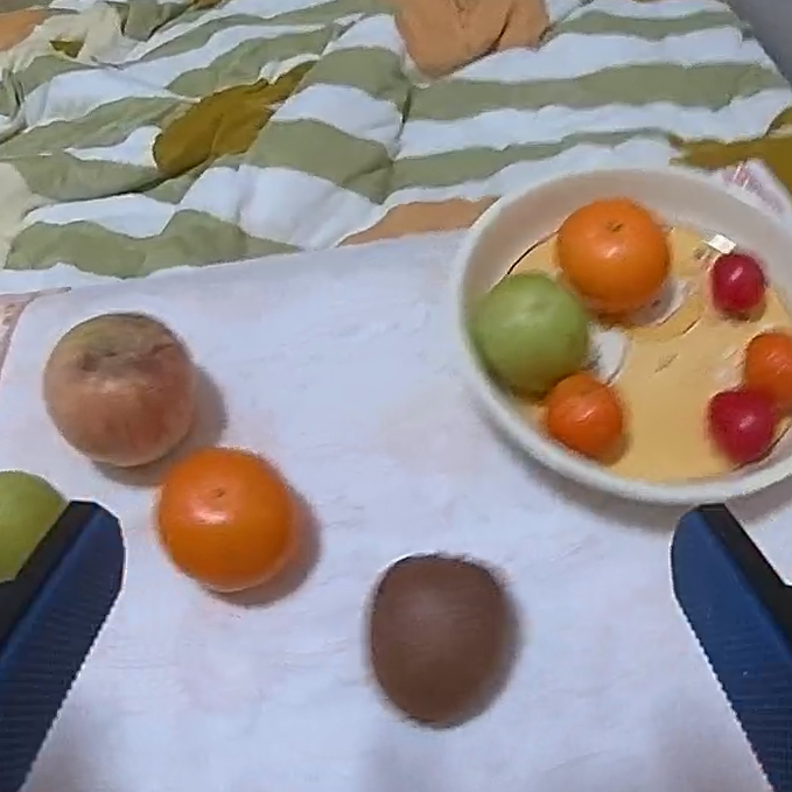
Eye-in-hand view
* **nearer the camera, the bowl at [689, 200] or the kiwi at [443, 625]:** kiwi
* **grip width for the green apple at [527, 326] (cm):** 4.8
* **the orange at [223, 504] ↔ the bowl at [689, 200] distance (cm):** 29.0
